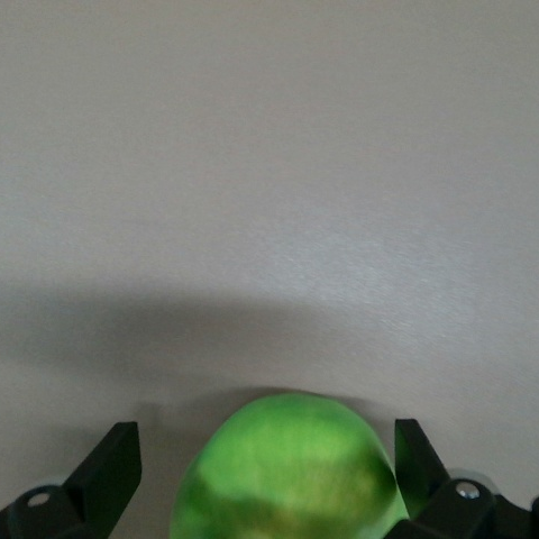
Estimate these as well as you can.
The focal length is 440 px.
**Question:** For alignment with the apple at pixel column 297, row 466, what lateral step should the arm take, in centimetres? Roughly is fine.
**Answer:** right: 1

